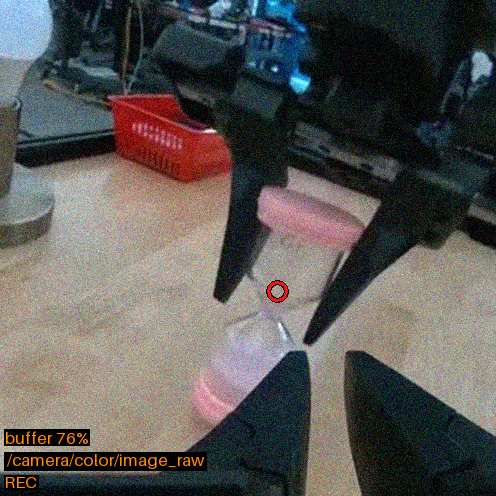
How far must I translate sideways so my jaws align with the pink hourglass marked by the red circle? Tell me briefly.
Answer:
Approximately 1 centimeter to the left.
